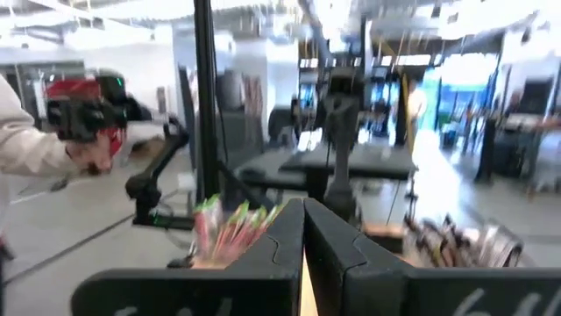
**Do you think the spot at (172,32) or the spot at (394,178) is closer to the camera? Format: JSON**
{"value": "spot at (394,178)"}

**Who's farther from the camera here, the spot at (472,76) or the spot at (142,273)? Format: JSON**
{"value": "spot at (472,76)"}

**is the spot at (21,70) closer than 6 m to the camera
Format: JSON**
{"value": true}

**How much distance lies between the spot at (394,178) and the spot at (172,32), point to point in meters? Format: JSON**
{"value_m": 4.31}

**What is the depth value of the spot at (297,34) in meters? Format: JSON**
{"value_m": 4.26}

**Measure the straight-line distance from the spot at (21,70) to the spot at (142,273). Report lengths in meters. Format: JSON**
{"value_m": 5.36}

